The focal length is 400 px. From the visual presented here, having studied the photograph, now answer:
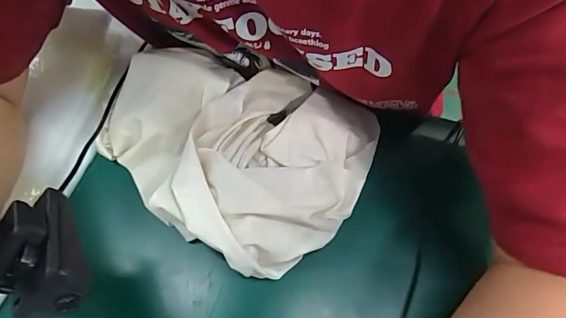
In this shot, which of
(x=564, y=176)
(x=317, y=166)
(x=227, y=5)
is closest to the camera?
(x=564, y=176)

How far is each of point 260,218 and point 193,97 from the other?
0.12m

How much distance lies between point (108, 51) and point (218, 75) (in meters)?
0.11

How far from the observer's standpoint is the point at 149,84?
1.082 ft

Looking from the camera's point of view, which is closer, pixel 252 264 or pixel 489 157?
pixel 489 157

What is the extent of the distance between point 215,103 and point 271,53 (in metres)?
0.07

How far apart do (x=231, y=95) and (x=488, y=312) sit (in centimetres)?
24.3

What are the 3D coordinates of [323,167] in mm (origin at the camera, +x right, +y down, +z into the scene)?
(32, 7, 312)

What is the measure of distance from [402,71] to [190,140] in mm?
163

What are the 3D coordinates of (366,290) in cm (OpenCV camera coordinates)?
(7.0, 11.0, 33.0)

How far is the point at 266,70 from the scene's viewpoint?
0.36m

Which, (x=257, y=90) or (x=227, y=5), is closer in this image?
(x=227, y=5)

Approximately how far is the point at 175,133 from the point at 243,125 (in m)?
0.06

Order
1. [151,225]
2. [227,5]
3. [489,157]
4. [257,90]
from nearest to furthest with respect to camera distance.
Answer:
[489,157] < [227,5] < [257,90] < [151,225]

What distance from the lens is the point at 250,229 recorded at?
28.6 cm

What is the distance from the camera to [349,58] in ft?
0.91

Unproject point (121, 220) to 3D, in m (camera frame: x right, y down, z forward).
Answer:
(-0.153, 0.058, 0.374)

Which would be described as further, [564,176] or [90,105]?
[90,105]

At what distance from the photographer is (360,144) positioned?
34.8 cm

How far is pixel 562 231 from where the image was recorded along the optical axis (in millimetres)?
205

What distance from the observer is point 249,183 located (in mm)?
296

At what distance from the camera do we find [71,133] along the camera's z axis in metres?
0.35

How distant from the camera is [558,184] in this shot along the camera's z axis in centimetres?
20.2
